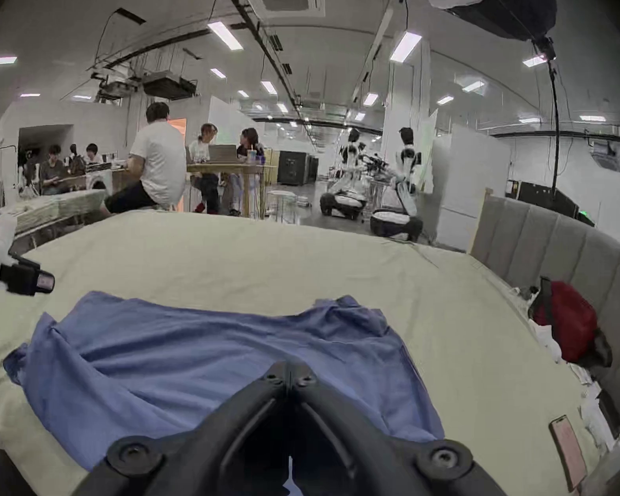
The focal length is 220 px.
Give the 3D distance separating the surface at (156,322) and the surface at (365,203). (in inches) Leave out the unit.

152.8

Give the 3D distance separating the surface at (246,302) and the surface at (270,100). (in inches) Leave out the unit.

363.7

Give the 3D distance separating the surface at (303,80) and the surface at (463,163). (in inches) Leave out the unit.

307.3

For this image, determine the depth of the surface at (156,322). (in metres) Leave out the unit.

0.310

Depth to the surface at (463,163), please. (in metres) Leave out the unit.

2.458

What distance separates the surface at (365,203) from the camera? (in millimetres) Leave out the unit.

3867

